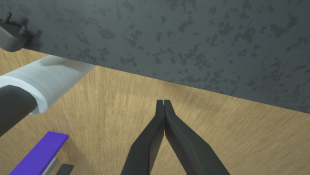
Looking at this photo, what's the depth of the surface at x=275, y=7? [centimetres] ~14.6 cm
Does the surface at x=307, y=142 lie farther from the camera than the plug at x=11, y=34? Yes
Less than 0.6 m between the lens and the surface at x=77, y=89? No
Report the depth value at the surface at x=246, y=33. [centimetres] ~16.3 cm
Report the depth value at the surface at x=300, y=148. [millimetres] ~1317 mm
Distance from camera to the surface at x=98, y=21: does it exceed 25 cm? No
